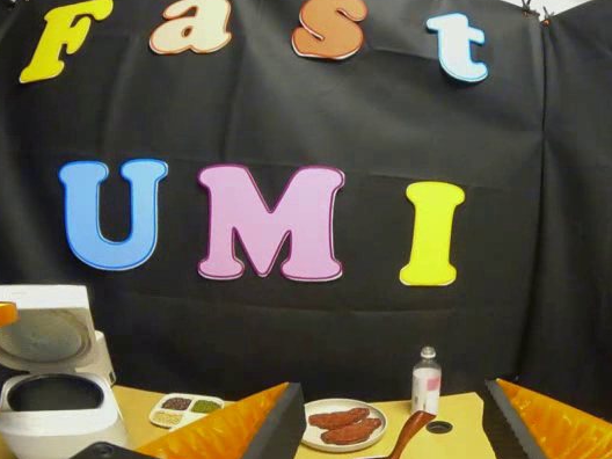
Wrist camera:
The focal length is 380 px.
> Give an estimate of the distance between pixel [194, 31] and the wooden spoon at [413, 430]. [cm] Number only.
111
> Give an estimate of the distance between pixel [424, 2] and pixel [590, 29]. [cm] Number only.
58
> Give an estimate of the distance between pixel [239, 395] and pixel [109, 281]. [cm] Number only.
47
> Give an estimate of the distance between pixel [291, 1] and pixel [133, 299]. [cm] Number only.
101
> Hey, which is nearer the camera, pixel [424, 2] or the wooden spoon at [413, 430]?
wooden spoon at [413, 430]
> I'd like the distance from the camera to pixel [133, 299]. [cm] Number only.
88
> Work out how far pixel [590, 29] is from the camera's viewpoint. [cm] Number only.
77
